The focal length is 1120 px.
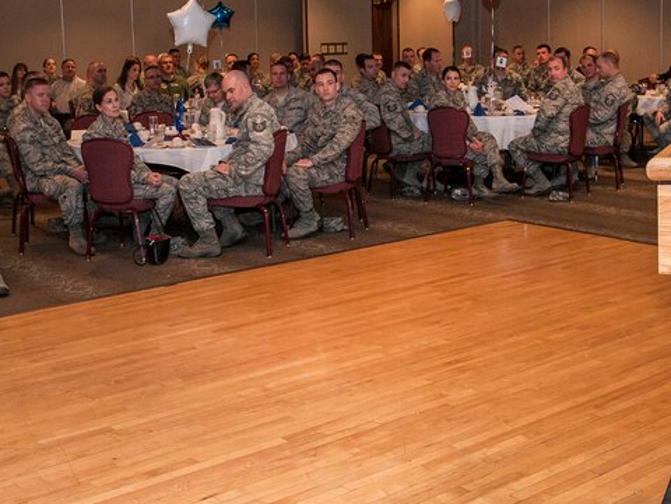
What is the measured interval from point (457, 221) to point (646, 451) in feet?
17.7

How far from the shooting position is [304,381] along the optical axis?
17.9 feet

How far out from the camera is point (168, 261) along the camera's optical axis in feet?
27.5

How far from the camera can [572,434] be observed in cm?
459

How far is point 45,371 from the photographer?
5.77 metres

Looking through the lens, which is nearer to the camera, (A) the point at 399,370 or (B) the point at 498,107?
(A) the point at 399,370

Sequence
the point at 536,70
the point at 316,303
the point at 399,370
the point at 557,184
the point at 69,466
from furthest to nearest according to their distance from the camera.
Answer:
the point at 536,70
the point at 557,184
the point at 316,303
the point at 399,370
the point at 69,466

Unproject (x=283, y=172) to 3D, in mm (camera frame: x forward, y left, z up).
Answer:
(8771, 406, 619)

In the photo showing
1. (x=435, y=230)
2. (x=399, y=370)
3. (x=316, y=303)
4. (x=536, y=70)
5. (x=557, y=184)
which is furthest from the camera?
(x=536, y=70)

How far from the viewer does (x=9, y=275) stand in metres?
8.06

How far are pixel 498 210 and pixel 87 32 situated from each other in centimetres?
1012

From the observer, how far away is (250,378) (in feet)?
18.1

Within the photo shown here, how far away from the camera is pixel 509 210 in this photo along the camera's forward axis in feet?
33.3

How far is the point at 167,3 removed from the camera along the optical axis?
1890cm

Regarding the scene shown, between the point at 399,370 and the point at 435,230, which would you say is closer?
the point at 399,370

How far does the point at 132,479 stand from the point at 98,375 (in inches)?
55.3

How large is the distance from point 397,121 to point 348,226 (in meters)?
2.08

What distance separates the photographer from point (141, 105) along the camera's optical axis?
40.2 ft

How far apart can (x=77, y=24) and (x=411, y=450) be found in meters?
14.8

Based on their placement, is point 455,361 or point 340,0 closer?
point 455,361

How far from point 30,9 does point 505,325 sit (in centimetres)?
1316

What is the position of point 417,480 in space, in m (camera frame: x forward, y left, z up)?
(4.19, -0.31, -0.86)

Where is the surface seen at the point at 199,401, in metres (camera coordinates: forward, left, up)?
(5.23, 0.63, -0.69)
